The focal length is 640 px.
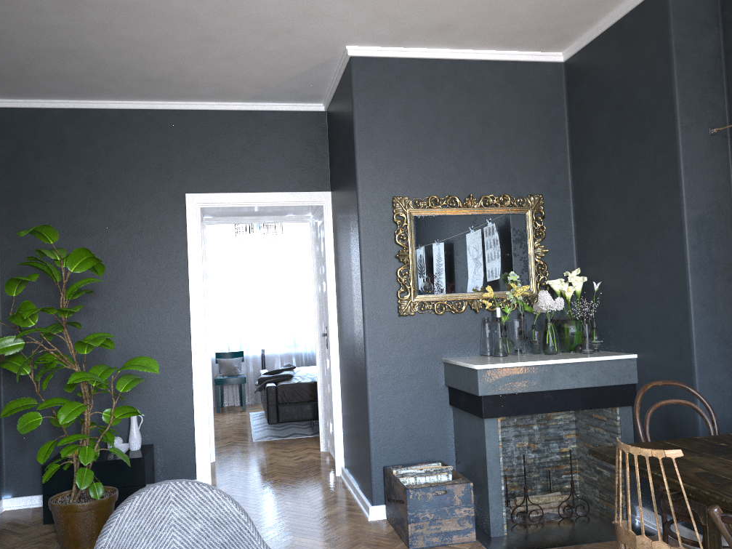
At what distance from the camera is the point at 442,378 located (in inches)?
164

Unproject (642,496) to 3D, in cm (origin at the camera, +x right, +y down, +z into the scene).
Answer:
(162, 130, 377)

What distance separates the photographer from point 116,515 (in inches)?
72.6

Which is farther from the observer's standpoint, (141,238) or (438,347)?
(141,238)

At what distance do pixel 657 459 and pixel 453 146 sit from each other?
2.53 metres

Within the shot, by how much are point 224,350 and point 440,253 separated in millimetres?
5930

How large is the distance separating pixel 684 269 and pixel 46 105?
450 centimetres

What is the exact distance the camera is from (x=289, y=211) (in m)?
5.85

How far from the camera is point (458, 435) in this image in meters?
4.07

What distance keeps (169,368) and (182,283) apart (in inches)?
25.9

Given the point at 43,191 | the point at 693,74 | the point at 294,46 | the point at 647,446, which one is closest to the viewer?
the point at 647,446

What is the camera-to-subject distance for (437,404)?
13.6ft

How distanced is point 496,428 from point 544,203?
1.62 metres

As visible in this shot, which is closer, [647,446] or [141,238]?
[647,446]

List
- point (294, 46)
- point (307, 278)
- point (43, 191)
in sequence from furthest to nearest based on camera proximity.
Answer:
point (307, 278) > point (43, 191) > point (294, 46)

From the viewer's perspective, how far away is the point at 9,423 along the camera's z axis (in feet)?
15.4

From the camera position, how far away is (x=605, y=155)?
13.2 ft

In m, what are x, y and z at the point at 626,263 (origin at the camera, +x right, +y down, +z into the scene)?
(1.55, -0.06, 3.84)

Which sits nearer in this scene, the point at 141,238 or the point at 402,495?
the point at 402,495

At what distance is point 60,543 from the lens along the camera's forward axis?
12.0 feet

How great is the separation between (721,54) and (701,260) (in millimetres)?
1108

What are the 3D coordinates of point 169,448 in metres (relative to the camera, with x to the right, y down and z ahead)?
(-1.50, 1.32, 4.89)

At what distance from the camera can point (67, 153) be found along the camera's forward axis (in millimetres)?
4881
